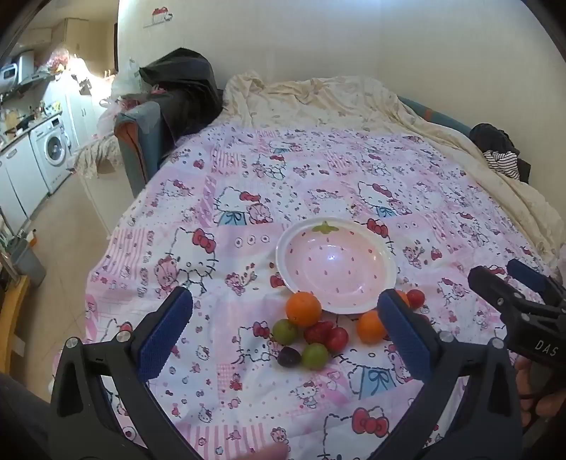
Operator: The point at x=105, y=153 — depth in centimeters?
Robot: 52.8
Operator: I need to know if the point at x=308, y=329 is closer than 50 centimetres to the camera.
Robot: Yep
Operator: Looking at this photo, what's the depth of the pink bowl at x=336, y=271 in centimeters?
Robot: 34.5
Operator: Less than 20 centimetres between the lens and the point at x=264, y=238?
Robot: Nope
